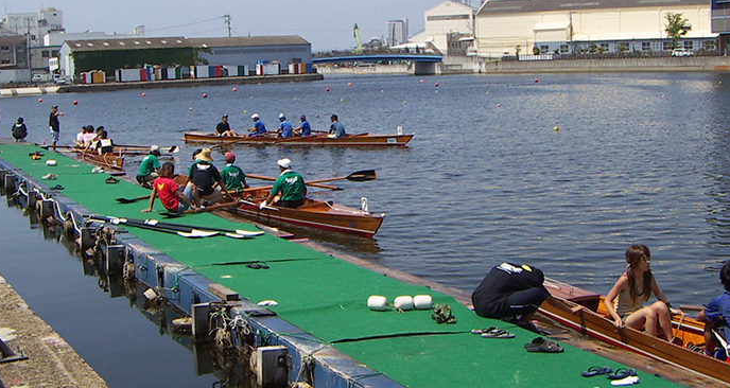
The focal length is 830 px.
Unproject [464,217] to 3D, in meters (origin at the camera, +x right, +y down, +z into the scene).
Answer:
(2.94, 0.71, 24.73)

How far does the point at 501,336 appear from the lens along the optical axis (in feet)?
33.0

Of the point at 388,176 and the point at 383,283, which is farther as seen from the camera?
the point at 388,176

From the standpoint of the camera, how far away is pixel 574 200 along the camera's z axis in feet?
88.5

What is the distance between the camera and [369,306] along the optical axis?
11330mm

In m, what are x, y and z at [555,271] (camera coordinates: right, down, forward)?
(4.20, 1.72, 18.39)

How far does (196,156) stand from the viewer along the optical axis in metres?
21.5

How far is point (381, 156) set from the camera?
132 feet

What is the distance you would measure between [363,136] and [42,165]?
1589 centimetres

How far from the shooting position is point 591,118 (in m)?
59.3

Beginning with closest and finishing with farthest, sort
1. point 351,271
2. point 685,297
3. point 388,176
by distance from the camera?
point 351,271
point 685,297
point 388,176

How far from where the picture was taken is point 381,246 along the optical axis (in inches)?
826

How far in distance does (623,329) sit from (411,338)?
8.61 feet

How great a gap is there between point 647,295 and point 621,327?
101cm

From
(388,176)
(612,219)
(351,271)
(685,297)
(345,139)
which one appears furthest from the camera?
(345,139)

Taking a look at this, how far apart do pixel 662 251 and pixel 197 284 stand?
472 inches

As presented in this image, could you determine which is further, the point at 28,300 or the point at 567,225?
the point at 567,225

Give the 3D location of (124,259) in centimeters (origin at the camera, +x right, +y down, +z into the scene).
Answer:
(-483, 131, 1667)

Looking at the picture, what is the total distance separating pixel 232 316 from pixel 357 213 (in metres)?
9.20

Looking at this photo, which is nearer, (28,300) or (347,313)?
(347,313)

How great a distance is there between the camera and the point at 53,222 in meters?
22.6

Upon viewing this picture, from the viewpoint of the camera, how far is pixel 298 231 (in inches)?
824

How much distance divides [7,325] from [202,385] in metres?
2.67
